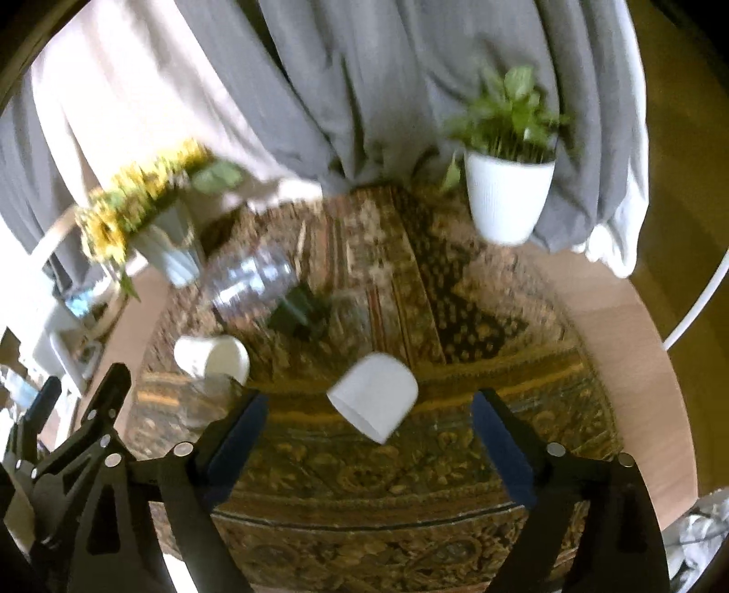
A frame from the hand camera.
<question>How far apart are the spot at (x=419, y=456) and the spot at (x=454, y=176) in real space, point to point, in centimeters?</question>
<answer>~35.0cm</answer>
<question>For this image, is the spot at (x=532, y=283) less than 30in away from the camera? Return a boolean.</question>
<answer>true</answer>
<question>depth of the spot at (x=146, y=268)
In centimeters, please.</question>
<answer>~58.3cm</answer>
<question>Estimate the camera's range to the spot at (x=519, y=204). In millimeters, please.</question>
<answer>~333mm</answer>
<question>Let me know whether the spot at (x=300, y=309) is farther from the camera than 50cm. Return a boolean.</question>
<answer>false</answer>
